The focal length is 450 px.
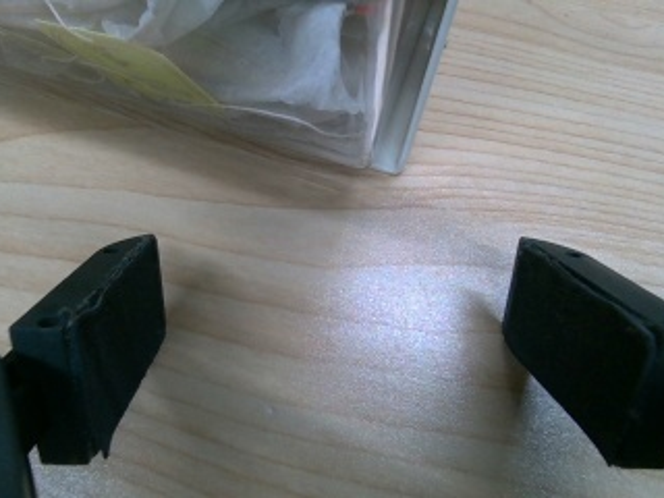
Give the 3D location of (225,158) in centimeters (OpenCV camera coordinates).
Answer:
(-3.0, -2.5, 12.2)

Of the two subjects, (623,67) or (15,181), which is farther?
(623,67)

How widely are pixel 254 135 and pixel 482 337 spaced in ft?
0.26

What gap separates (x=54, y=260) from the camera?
0.10 meters

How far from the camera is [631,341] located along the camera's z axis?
6.6 centimetres

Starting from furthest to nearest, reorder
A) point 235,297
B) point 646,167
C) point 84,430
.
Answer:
1. point 646,167
2. point 235,297
3. point 84,430

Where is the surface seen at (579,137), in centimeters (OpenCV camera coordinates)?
(7.1, -3.2, 13.5)

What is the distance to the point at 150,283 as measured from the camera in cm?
8.3

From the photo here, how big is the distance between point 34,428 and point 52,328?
14 mm

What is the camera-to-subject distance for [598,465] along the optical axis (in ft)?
0.31

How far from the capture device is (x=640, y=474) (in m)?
0.09

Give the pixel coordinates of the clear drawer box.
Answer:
[389,115]

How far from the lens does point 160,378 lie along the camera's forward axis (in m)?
0.10

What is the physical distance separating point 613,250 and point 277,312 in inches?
3.39

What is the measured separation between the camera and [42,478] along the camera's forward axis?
7.6cm

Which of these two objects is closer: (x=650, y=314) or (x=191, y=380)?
(x=650, y=314)

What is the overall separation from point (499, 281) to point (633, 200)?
0.05 m

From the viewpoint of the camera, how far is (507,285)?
0.11 metres
